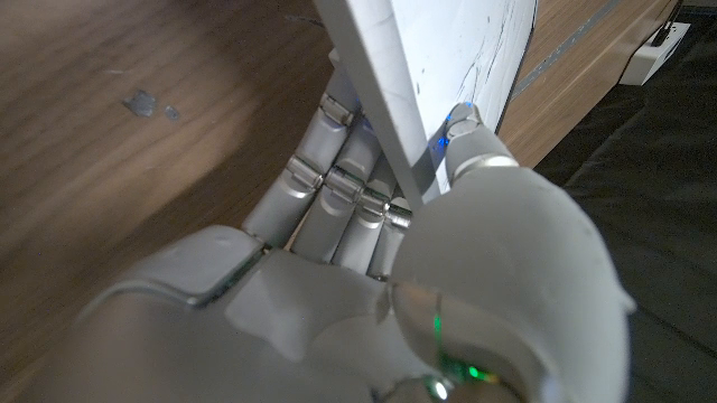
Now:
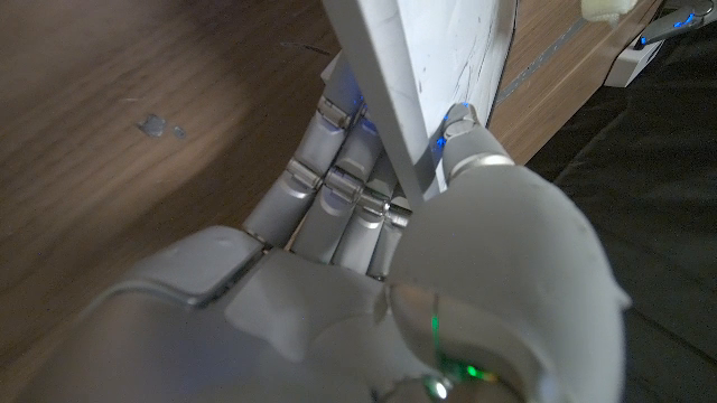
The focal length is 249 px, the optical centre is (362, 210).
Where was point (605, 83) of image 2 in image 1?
[620, 81]
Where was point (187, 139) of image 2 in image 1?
[181, 121]
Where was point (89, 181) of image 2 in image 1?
[68, 165]
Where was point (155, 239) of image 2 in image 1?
[145, 232]
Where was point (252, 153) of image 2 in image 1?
[253, 141]
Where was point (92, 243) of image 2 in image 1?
[74, 235]
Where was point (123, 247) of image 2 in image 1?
[110, 241]
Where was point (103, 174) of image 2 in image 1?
[85, 157]
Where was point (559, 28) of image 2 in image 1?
[579, 19]
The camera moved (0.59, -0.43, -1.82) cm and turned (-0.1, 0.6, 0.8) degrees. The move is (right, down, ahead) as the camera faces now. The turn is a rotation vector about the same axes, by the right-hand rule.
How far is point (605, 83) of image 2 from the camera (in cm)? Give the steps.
Match in image 1: (620, 81)
Lens distortion: small, but non-square pixels can throw off triangulation
Depth ≈ 71.7 cm
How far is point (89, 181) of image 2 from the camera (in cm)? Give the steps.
Match in image 1: (68, 165)
Lens distortion: small
Corrected for the turn = (68, 165) rotated by (0.1, -0.6, -0.8) degrees = (61, 168)
Shift in x = 61 - 89 = -28 px
Pixels from centre = 61 - 362 = -301 px
Depth = (focal length * move right - pixels from centre * move ahead) / shift = (249 * 0.59 - (-301) * (-1.82)) / (-28) = (146.91 - 547.82) / (-28) = -400.91 / (-28) = 14.3 cm
